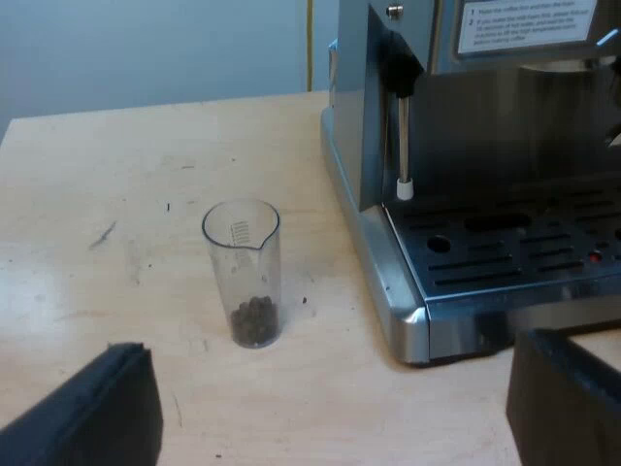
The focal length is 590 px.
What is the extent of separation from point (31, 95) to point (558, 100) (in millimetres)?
963

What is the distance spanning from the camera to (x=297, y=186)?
1.983 feet

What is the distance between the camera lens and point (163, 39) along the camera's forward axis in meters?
1.068

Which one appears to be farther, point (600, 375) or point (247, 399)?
point (247, 399)

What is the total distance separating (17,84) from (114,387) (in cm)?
114.3

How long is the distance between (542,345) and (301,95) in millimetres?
671

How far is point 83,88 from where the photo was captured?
3.602 ft

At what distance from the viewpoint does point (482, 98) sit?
44.6 cm

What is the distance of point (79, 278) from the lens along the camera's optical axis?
0.512 metres

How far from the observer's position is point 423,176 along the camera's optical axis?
0.480 meters

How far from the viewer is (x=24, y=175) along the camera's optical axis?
625mm

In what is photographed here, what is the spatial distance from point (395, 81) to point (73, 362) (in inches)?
12.34

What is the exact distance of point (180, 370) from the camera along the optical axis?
1.443 feet

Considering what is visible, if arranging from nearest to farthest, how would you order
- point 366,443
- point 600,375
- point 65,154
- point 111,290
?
1. point 600,375
2. point 366,443
3. point 111,290
4. point 65,154

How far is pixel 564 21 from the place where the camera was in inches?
11.51

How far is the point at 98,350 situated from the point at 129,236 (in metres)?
0.132

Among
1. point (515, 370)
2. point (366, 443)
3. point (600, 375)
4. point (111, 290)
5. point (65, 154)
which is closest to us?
point (600, 375)

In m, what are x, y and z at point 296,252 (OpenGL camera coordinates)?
(-0.020, -0.005, -0.532)

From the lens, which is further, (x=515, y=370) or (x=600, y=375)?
(x=515, y=370)

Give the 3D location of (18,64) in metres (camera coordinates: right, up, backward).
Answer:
(-0.528, 0.323, -1.046)

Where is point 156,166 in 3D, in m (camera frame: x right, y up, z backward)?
(-0.173, 0.087, -0.633)

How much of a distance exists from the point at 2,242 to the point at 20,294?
7.8cm
